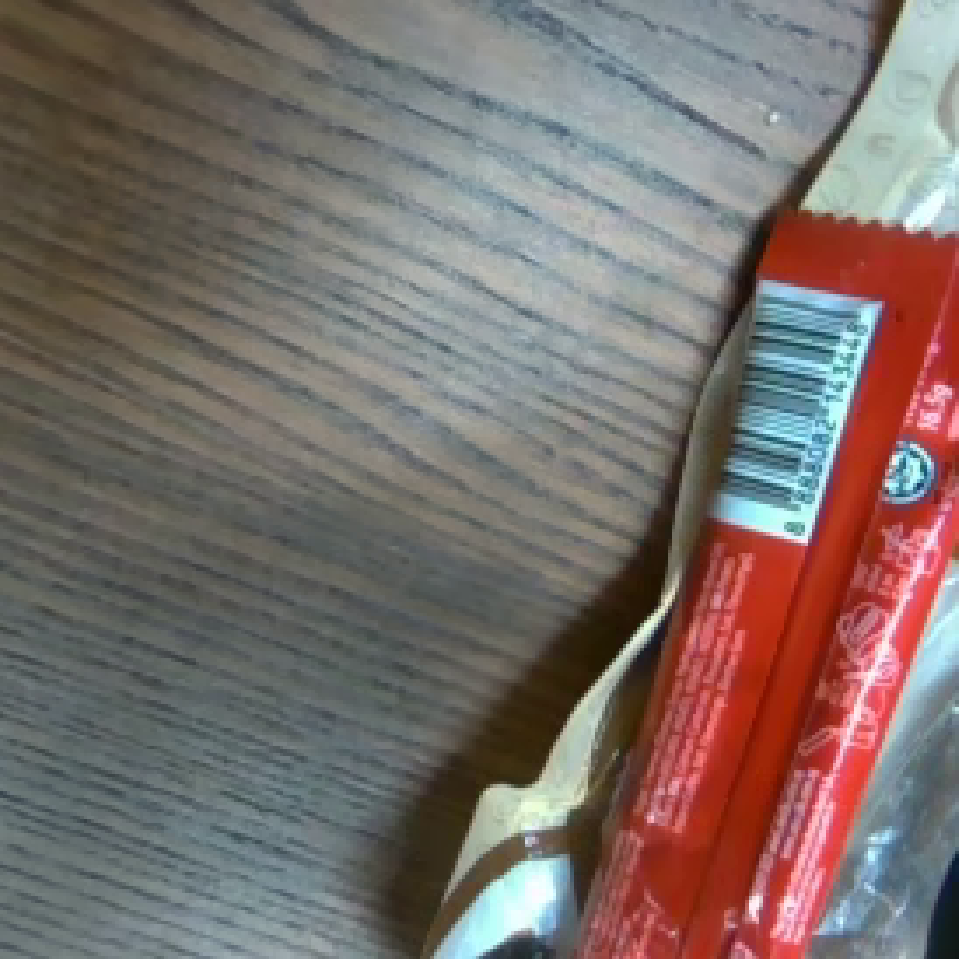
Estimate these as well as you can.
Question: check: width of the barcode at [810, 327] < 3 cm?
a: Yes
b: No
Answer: a

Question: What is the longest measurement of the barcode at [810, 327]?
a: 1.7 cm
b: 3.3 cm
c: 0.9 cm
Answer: b

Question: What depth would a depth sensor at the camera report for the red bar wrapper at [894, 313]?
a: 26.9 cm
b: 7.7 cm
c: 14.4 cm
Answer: c

